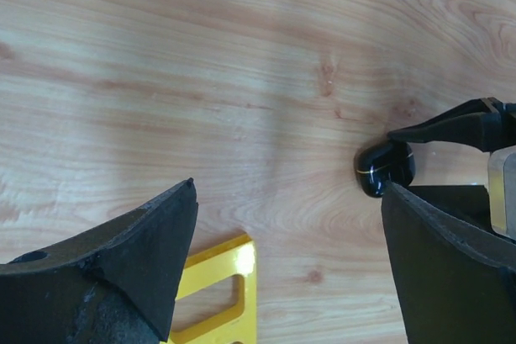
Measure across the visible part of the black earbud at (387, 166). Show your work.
True size ≈ 5.2 cm
Edges: (357, 179), (412, 156)
Apparent size = sqrt((412 - 357)^2 + (179 - 156)^2) = 60 px
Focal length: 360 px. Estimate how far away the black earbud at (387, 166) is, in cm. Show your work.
Depth = focal length * true size / apparent size = 360 * 5.2 / 60 = 31.2 cm
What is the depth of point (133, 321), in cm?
9.0
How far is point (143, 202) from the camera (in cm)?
24.7
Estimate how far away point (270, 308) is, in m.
0.30
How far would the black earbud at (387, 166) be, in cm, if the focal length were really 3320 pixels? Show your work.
Depth = focal length * true size / apparent size = 3320 * 5.2 / 60 = 287.7 cm
